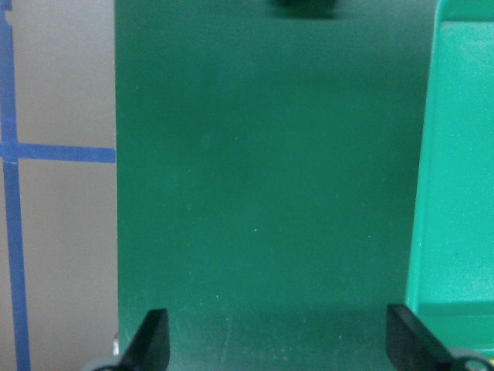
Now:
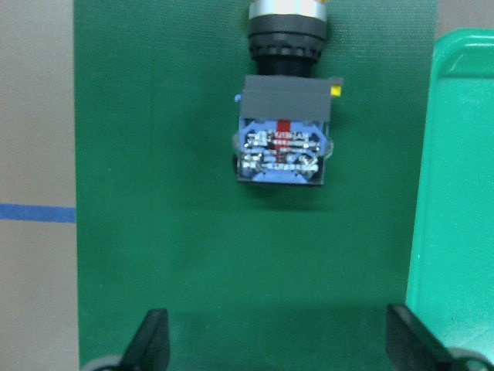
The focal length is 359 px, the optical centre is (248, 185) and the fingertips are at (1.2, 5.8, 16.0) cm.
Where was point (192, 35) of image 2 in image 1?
out of view
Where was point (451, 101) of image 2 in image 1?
[455, 45]
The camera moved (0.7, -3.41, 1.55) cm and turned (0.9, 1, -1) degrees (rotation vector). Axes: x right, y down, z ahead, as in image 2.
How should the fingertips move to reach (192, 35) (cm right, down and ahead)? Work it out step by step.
Same point in image 1: out of view, so can't triangulate
Estimated depth ≈ 15.1 cm
Right of the camera = (x - centre x) * depth / focal length = (192 - 248) * 15.1 / 359 = -2.4 cm
Down from the camera = (y - centre y) * depth / focal length = (35 - 185) * 15.1 / 359 = -6.3 cm
From the fingertips = (right, down, depth) - fingertips = (-2.4, -6.3, 15.1) - (1.2, 5.8, 16.0) = (-3.6, -12.1, -0.9) cm
Between the fingers? no
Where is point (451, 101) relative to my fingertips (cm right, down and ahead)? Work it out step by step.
Same point in image 1: (455, 45)
Lens distortion: small
Without the rotation = (455, 45) rotated by (-0.9, -1, 1) degrees = (448, 56)
Parallax in y = 56 - 101 = -45 px
Pixels from centre = 56 - 185 = -129 px
Depth = (focal length * move down - pixels from centre * move ahead) / parallax = (359 * (-3.41) - (-129) * 1.55) / (-45) = (-1224.19 - (-199.95)) / (-45) = -1024.24 / (-45) = 22.8 cm
Right of the camera = (x - centre x) * depth / focal length = (451 - 248) * 22.8 / 359 = 12.9 cm
Down from the camera = (y - centre y) * depth / focal length = (101 - 185) * 22.8 / 359 = -5.3 cm
From the fingertips = (right, down, depth) - fingertips = (12.9, -5.3, 22.8) - (1.2, 5.8, 16.0) = (11.7, -11.1, 6.8) cm
Between the fingers? no
